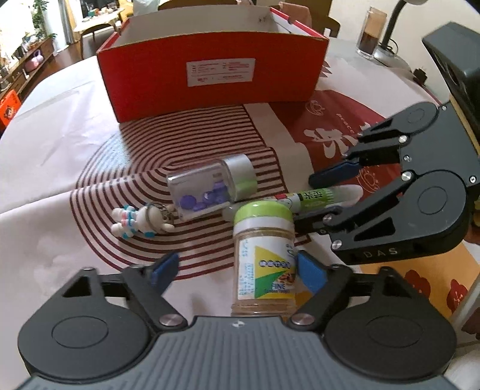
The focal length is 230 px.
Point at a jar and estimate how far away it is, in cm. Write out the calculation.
Position in the image: (200, 190)
Opposite edges: (172, 199), (255, 173)
Apparent size = √((255 − 172)² + (199 − 173)²) = 87 px
Real size ≈ 7.0 cm
Distance = focal length × real size ÷ apparent size = 230 × 7.0 ÷ 87 = 18.5 cm
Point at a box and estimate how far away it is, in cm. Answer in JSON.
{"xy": [172, 60], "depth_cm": 20.4}
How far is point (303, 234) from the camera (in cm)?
17.7
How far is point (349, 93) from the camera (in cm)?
33.8
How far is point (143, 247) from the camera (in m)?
0.18
